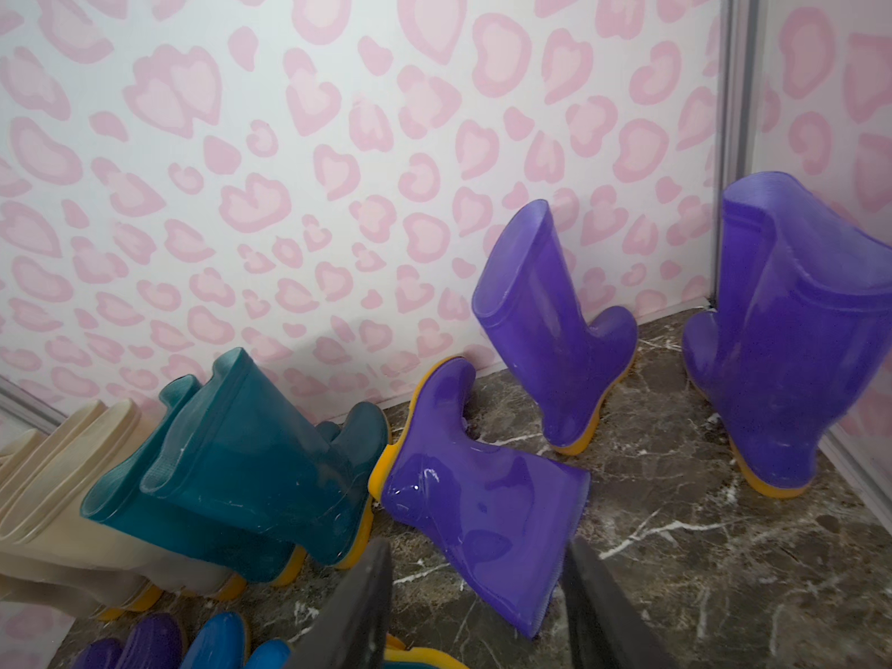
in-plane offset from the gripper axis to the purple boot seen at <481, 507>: 0.01 m to the right and 0.28 m down
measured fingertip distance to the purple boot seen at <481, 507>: 0.39 m
